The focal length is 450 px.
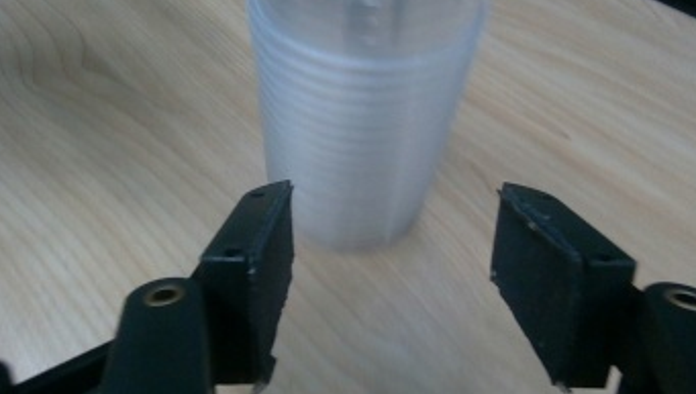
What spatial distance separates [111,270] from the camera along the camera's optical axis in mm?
174

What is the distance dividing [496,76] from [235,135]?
0.521 feet

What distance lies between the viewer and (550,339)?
0.080 meters

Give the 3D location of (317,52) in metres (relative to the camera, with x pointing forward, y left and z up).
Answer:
(0.116, 0.008, 0.038)

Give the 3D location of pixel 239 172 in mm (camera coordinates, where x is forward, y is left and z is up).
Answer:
(208, 51, 11)

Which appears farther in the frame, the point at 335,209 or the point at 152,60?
the point at 152,60

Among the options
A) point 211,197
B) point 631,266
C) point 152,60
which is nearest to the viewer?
point 631,266

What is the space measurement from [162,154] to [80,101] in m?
0.060

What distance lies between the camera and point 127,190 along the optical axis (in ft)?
0.648

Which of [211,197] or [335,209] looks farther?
[211,197]

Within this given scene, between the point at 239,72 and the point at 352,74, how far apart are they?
0.504 feet

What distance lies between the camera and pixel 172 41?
0.862 ft

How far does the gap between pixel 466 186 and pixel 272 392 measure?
4.96 inches

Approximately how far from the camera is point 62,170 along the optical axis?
20.1 cm

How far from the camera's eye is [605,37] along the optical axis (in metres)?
0.302

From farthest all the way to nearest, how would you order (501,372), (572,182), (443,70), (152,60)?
(152,60), (572,182), (501,372), (443,70)

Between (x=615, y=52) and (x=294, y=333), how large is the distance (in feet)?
0.912

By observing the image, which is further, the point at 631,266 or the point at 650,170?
the point at 650,170

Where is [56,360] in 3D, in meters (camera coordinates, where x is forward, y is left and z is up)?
(0.153, 0.101, -0.057)

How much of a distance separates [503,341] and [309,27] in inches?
5.24

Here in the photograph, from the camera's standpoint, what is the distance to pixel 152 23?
272mm

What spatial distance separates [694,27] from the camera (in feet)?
1.050

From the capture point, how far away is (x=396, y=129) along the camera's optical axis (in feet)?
0.434
